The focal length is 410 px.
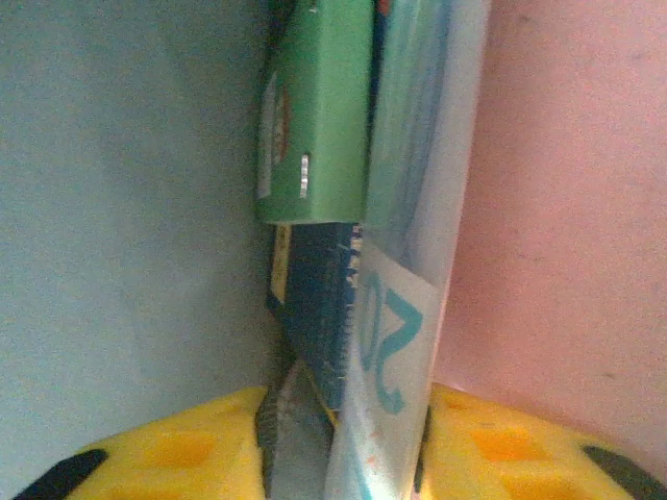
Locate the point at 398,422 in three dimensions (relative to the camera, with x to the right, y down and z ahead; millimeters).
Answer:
(13, 32, 79)

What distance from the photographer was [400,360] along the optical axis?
0.078 meters

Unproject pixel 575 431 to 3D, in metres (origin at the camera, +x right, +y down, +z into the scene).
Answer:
(0.039, 0.029, 0.066)

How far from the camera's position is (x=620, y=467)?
0.185ft

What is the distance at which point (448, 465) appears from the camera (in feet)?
0.199

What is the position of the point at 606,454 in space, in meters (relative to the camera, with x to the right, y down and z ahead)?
(0.040, 0.029, 0.059)

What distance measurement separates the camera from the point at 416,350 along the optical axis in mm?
75

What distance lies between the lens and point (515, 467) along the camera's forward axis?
0.057 meters

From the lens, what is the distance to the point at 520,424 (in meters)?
0.069

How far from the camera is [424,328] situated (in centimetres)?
7.3

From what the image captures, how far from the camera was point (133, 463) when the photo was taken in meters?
0.061

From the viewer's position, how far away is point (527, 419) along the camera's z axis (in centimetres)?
6.9

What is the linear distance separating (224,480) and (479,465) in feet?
0.120

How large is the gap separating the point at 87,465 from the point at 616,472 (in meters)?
0.075
